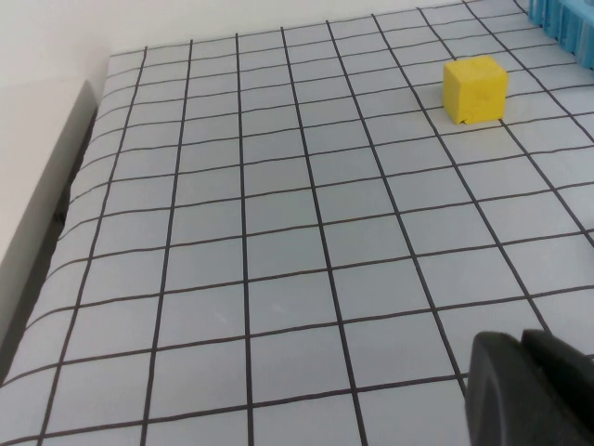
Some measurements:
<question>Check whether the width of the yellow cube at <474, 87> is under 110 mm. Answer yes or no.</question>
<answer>Yes.</answer>
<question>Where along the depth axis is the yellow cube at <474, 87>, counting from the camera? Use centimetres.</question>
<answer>Approx. 40.1 cm.</answer>
